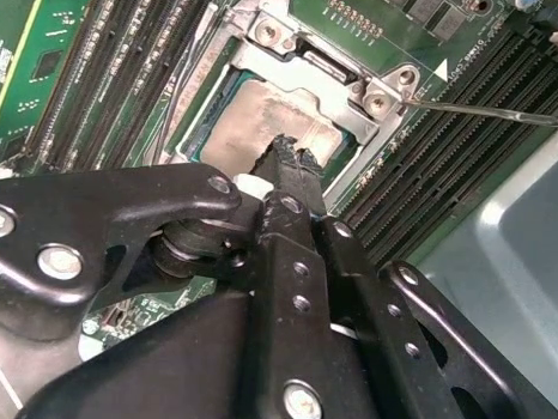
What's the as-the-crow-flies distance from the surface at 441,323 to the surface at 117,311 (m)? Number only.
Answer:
0.158
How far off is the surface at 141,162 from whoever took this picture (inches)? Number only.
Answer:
7.3
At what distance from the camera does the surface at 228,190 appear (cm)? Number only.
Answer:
11.7
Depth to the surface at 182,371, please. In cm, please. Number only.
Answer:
6.6
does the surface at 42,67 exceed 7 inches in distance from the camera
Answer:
nope
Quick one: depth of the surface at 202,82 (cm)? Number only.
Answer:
16.8
